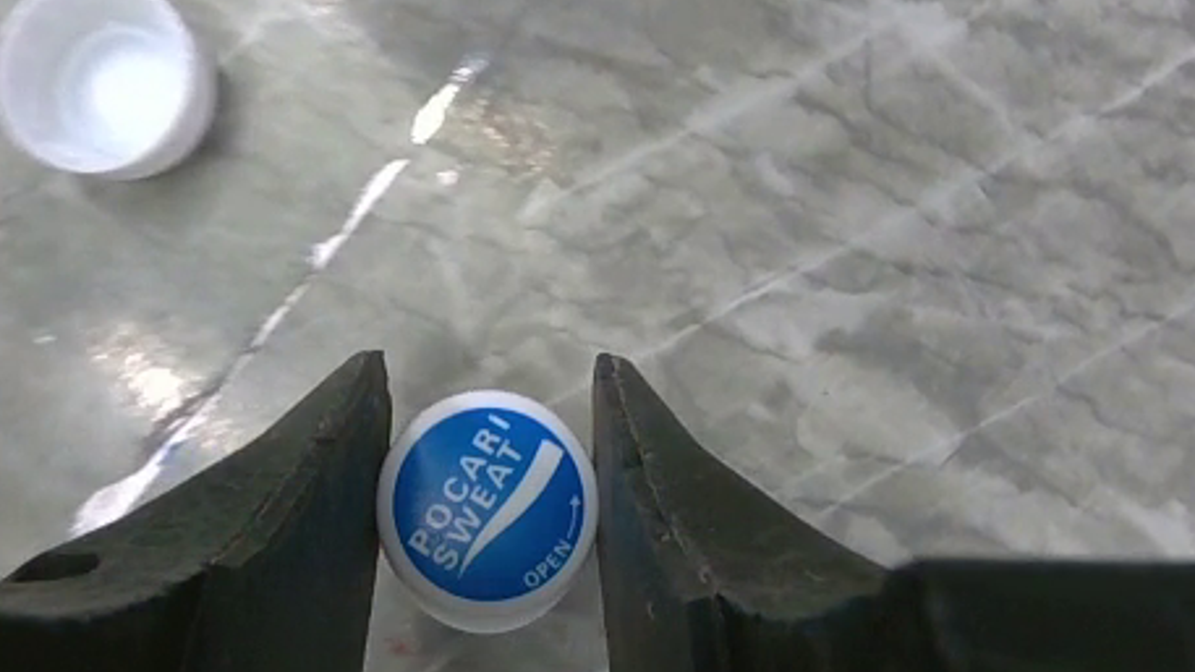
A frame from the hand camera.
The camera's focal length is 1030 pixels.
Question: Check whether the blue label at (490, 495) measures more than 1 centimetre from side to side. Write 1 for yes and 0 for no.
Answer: 1

